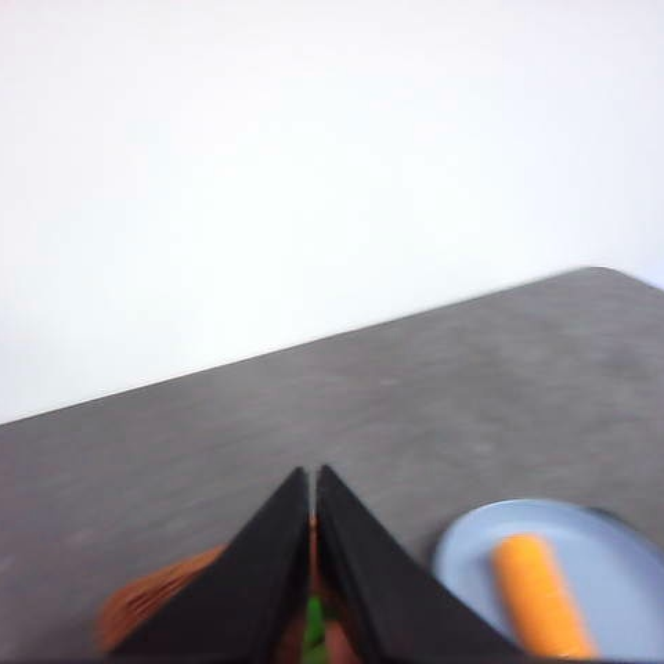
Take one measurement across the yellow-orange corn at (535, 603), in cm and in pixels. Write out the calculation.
Real span ≈ 5.0 cm
Edge pixels: (508, 616), (567, 589)
Span in the image = √((567 − 508)² + (616 − 589)²) = 65 px
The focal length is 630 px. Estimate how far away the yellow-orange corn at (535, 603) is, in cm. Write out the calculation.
Depth = focal length × real span ÷ span in the image = 630 × 5.0 ÷ 65 = 48.5 cm
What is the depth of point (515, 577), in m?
0.498
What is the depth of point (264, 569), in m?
0.084
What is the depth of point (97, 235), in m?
0.647
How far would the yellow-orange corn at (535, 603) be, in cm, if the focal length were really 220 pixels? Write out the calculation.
Depth = focal length × real span ÷ span in the image = 220 × 5.0 ÷ 65 = 16.9 cm
